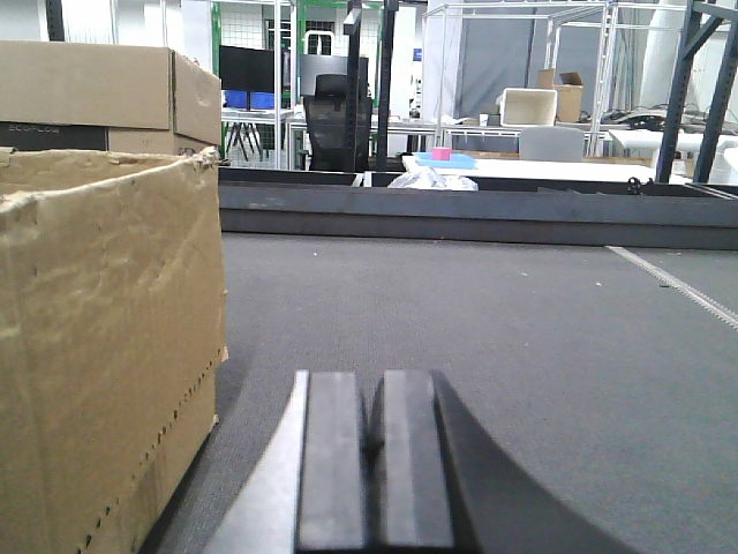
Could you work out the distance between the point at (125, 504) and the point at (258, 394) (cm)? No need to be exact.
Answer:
21
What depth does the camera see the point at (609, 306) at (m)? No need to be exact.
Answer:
0.71
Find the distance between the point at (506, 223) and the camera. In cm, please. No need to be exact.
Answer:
98
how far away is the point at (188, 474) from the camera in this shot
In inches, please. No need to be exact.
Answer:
15
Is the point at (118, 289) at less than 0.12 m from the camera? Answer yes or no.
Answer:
No
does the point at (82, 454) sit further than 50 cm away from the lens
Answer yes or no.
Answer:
No
